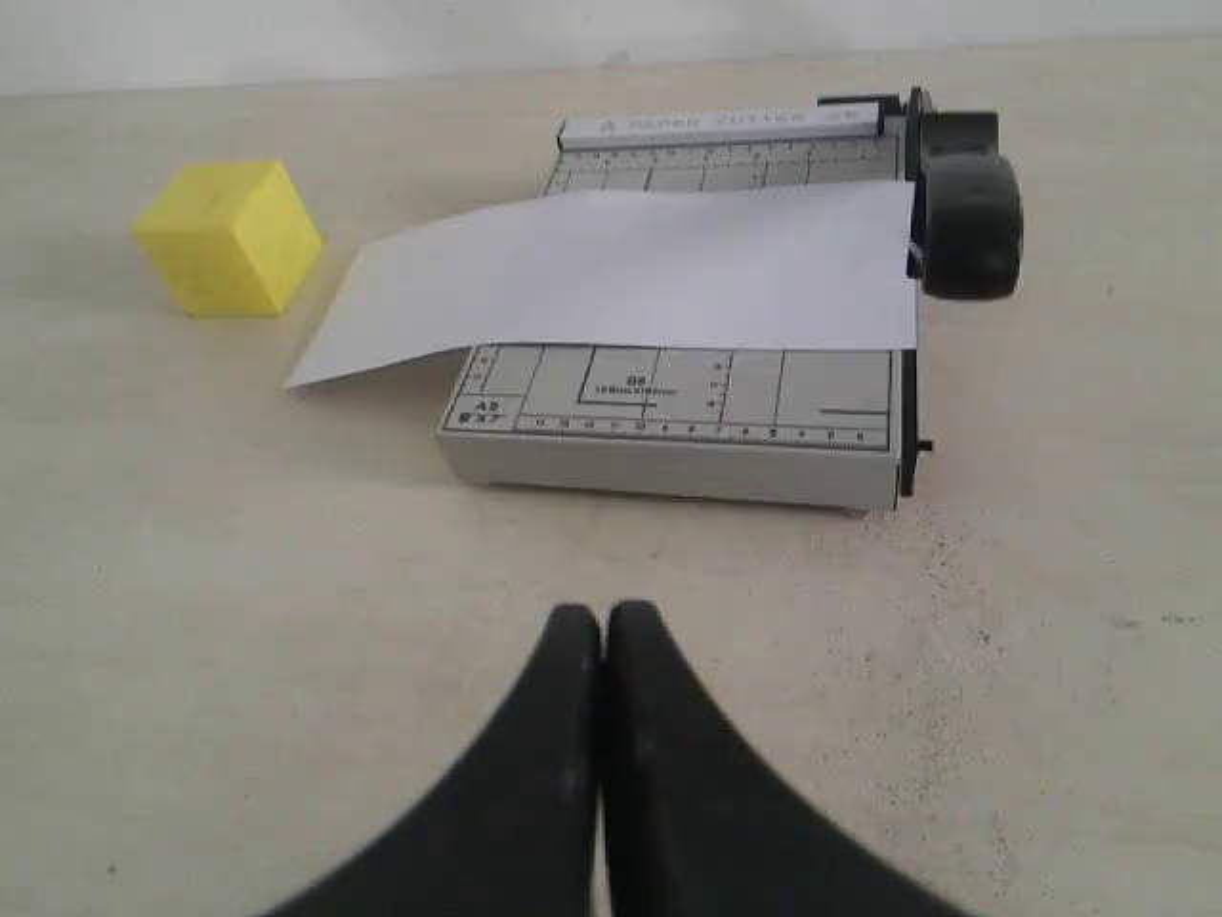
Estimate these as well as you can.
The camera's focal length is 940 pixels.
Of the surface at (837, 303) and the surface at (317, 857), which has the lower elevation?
The surface at (317, 857)
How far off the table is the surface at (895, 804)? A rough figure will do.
Approx. 0 centimeters
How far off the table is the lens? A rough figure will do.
Approx. 30 centimeters
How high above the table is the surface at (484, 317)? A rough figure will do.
Approx. 4 centimeters
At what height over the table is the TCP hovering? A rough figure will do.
Approx. 19 centimeters
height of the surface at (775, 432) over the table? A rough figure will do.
Approx. 4 centimeters
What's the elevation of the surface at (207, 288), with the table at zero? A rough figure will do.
Approx. 2 centimeters
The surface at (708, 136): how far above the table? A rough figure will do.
Approx. 4 centimeters
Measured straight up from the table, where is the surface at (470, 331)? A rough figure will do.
Approx. 4 centimeters
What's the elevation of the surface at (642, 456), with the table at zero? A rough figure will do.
Approx. 3 centimeters
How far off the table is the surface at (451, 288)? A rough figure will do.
Approx. 4 centimeters
